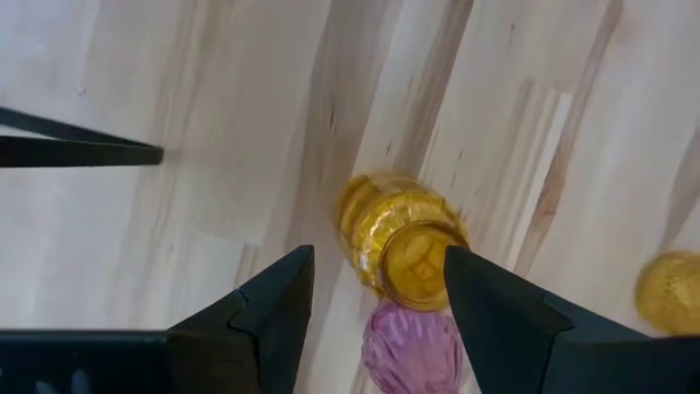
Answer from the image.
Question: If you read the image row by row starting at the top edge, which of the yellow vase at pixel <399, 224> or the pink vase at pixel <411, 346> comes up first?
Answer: The yellow vase.

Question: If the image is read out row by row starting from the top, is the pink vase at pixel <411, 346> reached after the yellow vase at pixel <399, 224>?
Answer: Yes.

